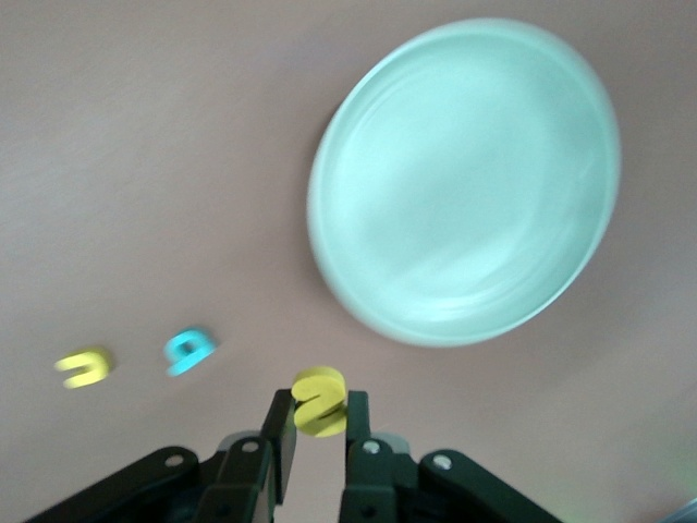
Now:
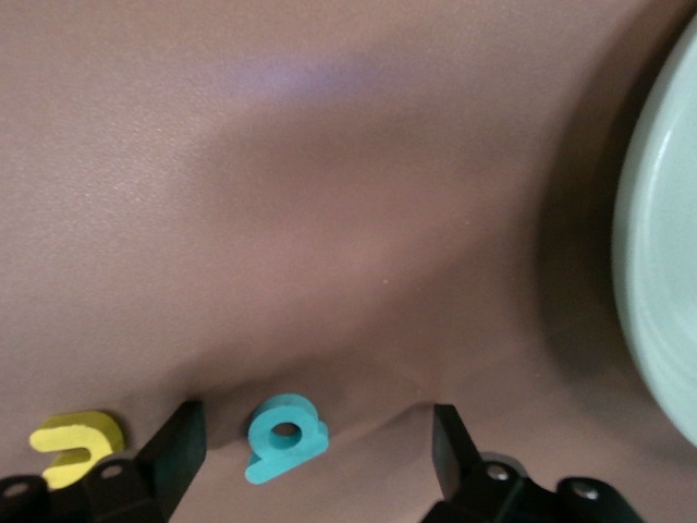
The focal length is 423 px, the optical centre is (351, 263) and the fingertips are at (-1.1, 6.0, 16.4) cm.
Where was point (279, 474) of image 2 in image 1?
[184, 370]
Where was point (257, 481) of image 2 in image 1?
[175, 373]
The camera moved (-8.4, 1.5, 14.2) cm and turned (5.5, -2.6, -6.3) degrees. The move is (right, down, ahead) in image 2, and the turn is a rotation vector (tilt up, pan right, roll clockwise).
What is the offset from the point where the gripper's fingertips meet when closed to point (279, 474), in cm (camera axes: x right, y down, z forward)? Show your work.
In image 1: (184, 370)
Lens distortion: small
Without the rotation = (184, 370) rotated by (-5.5, 2.6, 6.3) degrees = (189, 394)
Disparity in x = 189 - 279 = -90 px
Pixels from centre = 189 - 351 = -162 px
Depth = (focal length * move right - pixels from centre * move ahead) / disparity = (423 * (-8.4) - (-162) * 14.2) / (-90) = (-3553.2 - (-2300.4)) / (-90) = -1252.8 / (-90) = 13.9 cm
Right of the camera = (x - centre x) * depth / focal length = (279 - 351) * 13.9 / 423 = -2.4 cm
Down from the camera = (y - centre y) * depth / focal length = (474 - 263) * 13.9 / 423 = 6.9 cm
Offset = (right, down, depth) - fingertips = (-2.4, 6.9, 13.9) - (-1.1, 6.0, 16.4) = (-1.3, 0.9, -2.5) cm
Between the fingers? maybe
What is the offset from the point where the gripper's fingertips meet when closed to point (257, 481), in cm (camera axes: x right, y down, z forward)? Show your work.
In image 1: (175, 373)
Lens distortion: small
Without the rotation = (175, 373) rotated by (-5.5, 2.6, 6.3) degrees = (179, 396)
Disparity in y = 396 - 481 = -85 px
Pixels from centre = 396 - 263 = 133 px
Depth = (focal length * move down - pixels from centre * move ahead) / disparity = (423 * 1.5 - 133 * 14.2) / (-85) = (634.5 - 1888.6) / (-85) = -1254.1 / (-85) = 14.8 cm
Right of the camera = (x - centre x) * depth / focal length = (257 - 351) * 14.8 / 423 = -3.3 cm
Down from the camera = (y - centre y) * depth / focal length = (481 - 263) * 14.8 / 423 = 7.6 cm
Offset = (right, down, depth) - fingertips = (-3.3, 7.6, 14.8) - (-1.1, 6.0, 16.4) = (-2.2, 1.6, -1.6) cm
Between the fingers? maybe
